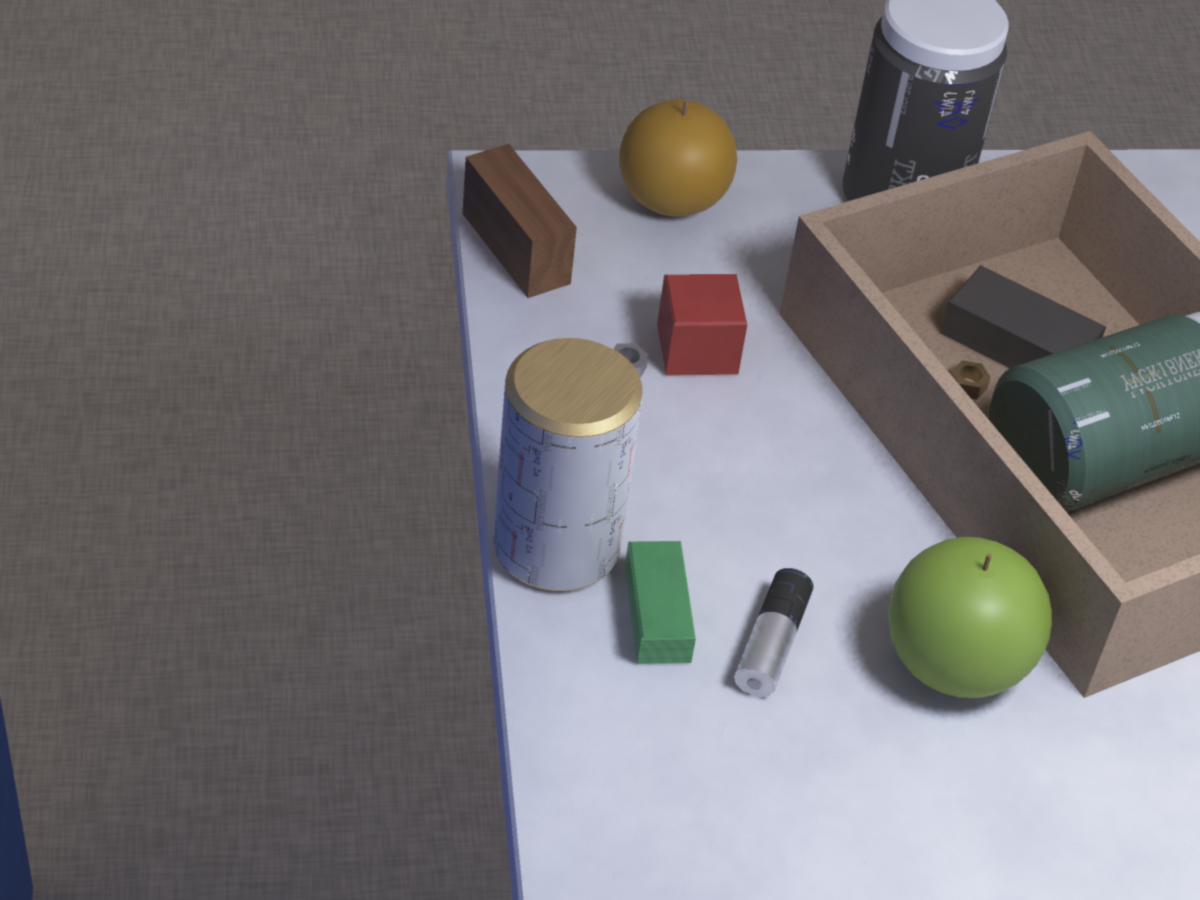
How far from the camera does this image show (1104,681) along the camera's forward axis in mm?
1143

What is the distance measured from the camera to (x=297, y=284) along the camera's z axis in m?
2.49

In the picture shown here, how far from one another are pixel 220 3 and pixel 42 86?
262 mm

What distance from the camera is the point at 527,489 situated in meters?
1.11

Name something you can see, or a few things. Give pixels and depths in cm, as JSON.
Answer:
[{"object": "jar", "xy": [925, 92], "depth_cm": 129.4}, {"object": "block", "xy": [659, 602], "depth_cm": 113.6}]

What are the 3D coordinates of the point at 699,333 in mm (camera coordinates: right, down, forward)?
(54, -64, 1254)

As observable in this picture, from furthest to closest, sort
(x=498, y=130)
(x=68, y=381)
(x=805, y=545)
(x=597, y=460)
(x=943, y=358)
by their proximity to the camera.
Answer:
(x=498, y=130)
(x=68, y=381)
(x=943, y=358)
(x=805, y=545)
(x=597, y=460)

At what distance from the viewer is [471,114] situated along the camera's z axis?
2711 mm

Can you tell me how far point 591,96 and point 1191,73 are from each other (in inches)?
30.26

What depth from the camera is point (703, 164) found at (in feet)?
4.35

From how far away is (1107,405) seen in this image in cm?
117.7

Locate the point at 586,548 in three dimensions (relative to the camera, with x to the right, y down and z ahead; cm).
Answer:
(-0.7, 4.9, 113.8)

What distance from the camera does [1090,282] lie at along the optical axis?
53.41 inches

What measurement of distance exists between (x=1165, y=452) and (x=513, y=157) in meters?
0.41

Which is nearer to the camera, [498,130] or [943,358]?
[943,358]

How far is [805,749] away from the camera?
110.9 centimetres

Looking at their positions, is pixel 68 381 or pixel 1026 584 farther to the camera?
pixel 68 381

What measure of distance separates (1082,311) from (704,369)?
23.5 cm
